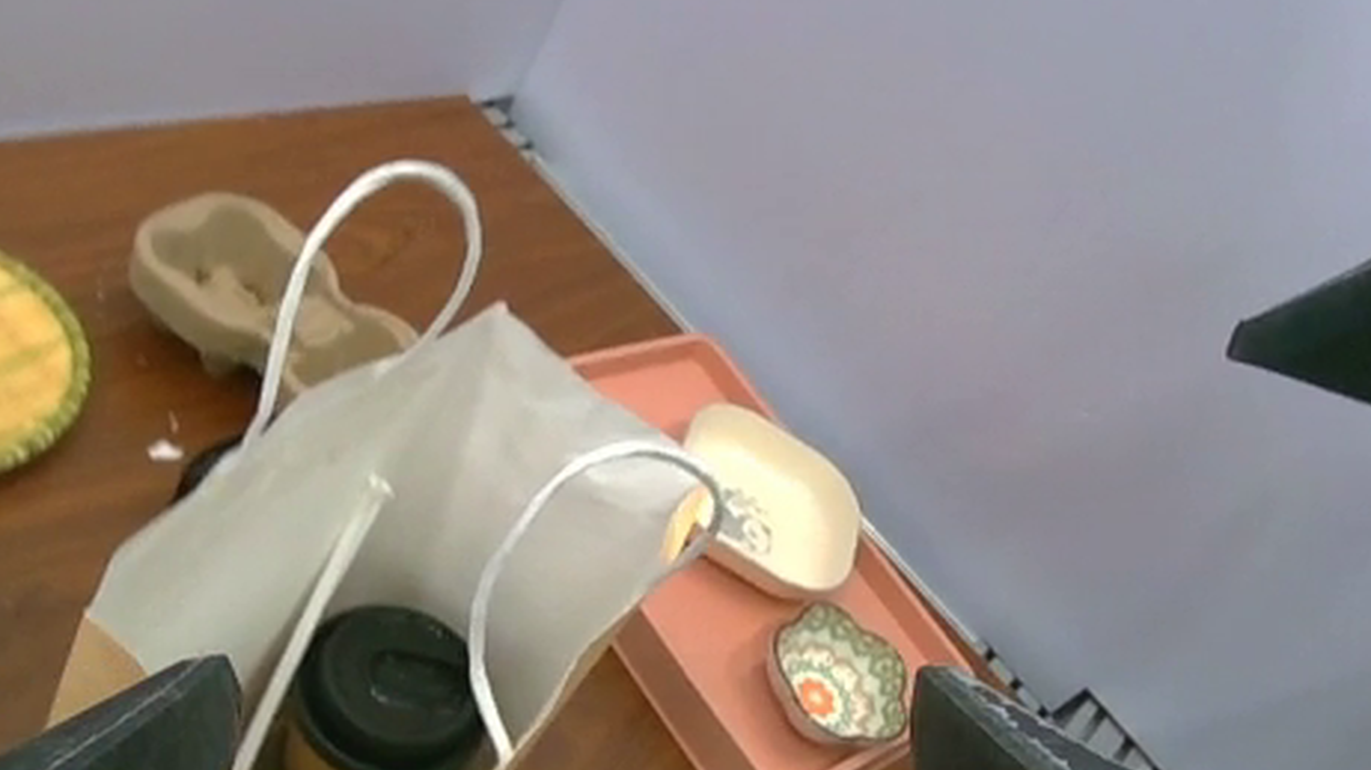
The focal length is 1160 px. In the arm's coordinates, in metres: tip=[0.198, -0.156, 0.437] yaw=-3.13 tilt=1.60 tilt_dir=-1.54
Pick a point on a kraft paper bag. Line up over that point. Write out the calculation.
Kraft paper bag: at (465, 483)
Going straight down, the gripper lands: below the image
Gap right in the image ≈ 0.046 m
Gap up in the image ≈ 0.257 m
Image right, in the arm's axes = (cos(yaw), sin(yaw)) = (cos(-3.13), sin(-3.13)) = (-1.000, -0.012)
Image up, in the arm's axes = (-sin(yaw), cos(yaw)) = (0.012, -1.000)
Move = gap right · image right + gap up · image up = 0.046 · (-1.000, -0.012) + 0.257 · (0.012, -1.000) = (-0.043, -0.258) m
Goal = tip + move = (0.198, -0.156) + (-0.043, -0.258) = (0.155, -0.414) m
Length of the move = √((-0.043)² + (-0.258)²) = 0.262 m
Lined up before moving (within 0.02 m)? 0.262 ≥ 0.02, so no
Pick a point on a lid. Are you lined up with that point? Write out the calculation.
Lid: at (385, 670)
Going straight down, the gripper lands: below the image
Gap right in the image ≈ 0.038 m
Gap up in the image ≈ 0.201 m
Image right, in the arm's axes = (cos(yaw), sin(yaw)) = (cos(-3.13), sin(-3.13)) = (-1.000, -0.012)
Image up, in the arm's axes = (-sin(yaw), cos(yaw)) = (0.012, -1.000)
Move = gap right · image right + gap up · image up = 0.038 · (-1.000, -0.012) + 0.201 · (0.012, -1.000) = (-0.036, -0.201) m
Goal = tip + move = (0.198, -0.156) + (-0.036, -0.201) = (0.162, -0.357) m
Length of the move = √((-0.036)² + (-0.201)²) = 0.204 m
Lined up (within 0.02 m)? 0.204 ≥ 0.02, so no
